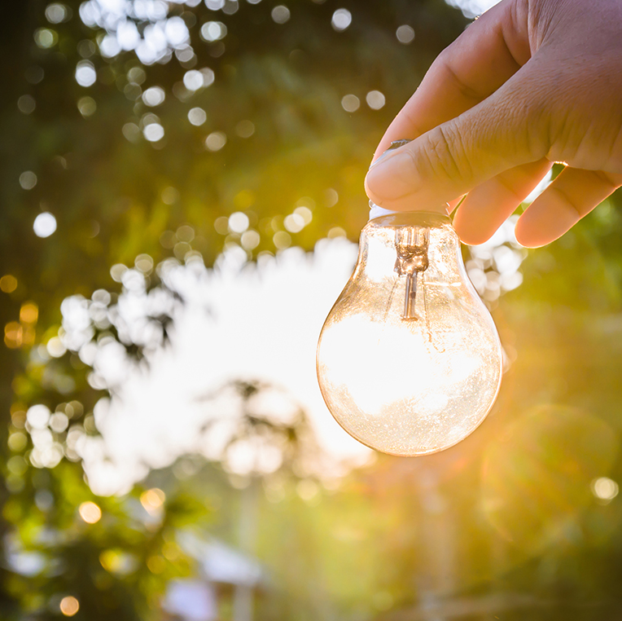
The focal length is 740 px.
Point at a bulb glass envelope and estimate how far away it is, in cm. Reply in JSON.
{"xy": [409, 341], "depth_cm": 23.7}
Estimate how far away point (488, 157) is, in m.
0.245
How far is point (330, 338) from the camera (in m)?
0.245
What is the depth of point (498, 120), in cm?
23.7
